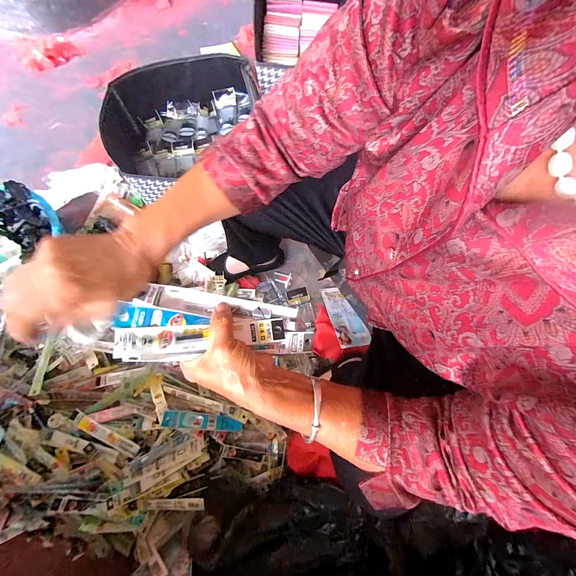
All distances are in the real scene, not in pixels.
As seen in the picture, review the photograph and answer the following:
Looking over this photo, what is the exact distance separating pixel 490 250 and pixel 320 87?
17.7 cm

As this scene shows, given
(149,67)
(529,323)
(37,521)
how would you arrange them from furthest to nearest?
(149,67) → (37,521) → (529,323)

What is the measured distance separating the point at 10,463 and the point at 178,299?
0.701 metres

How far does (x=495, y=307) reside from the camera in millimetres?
161

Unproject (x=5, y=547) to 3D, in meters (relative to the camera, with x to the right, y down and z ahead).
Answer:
(-0.598, 0.550, 0.543)

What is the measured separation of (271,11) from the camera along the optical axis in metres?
0.824

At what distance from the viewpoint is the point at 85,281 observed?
203 mm

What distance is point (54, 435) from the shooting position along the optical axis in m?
0.589

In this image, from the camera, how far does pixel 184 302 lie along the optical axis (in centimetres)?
26.7

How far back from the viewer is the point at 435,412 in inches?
9.46

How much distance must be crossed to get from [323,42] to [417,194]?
0.459ft

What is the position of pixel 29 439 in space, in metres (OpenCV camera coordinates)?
(-0.586, 0.344, 0.582)

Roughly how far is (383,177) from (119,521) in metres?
0.860

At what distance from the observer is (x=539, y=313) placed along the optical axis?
0.455 feet

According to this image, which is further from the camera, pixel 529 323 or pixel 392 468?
pixel 392 468

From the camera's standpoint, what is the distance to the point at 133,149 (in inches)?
29.50

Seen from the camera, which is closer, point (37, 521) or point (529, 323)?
point (529, 323)

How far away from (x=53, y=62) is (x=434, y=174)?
1.335 metres

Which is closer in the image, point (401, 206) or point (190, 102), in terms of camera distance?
point (401, 206)

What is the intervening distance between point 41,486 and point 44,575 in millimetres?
178

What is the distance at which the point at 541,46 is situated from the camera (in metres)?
0.093

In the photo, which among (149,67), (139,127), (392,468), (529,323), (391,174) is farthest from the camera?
(139,127)

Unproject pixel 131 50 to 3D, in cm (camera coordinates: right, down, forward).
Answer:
(-52.9, -80.3, 86.8)
